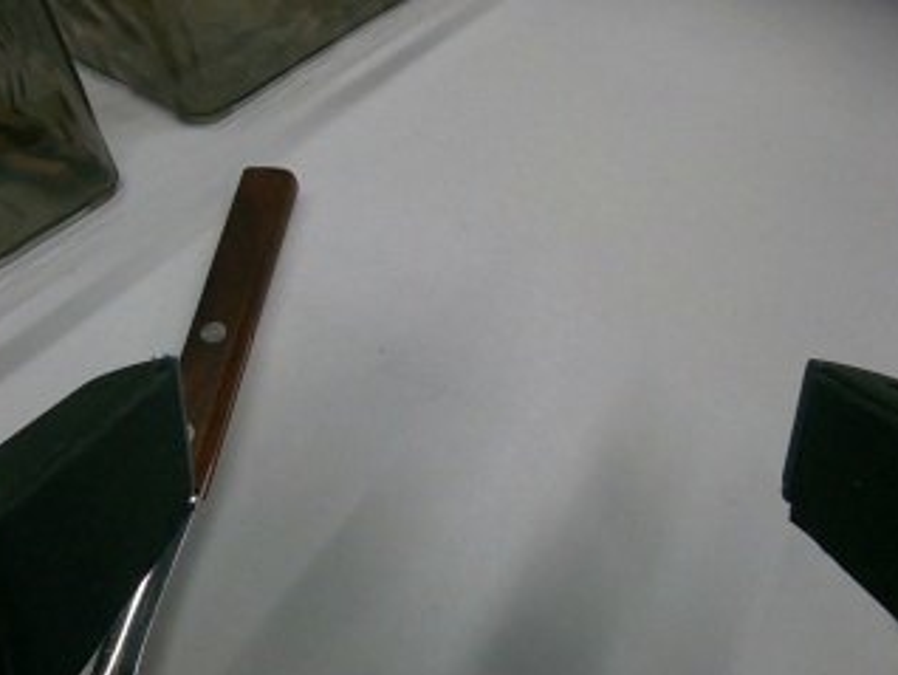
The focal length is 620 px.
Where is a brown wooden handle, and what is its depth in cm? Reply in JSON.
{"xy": [221, 326], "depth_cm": 14.7}
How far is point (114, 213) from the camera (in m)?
0.179
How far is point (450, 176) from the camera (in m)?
0.199
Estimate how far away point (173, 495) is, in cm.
8.2
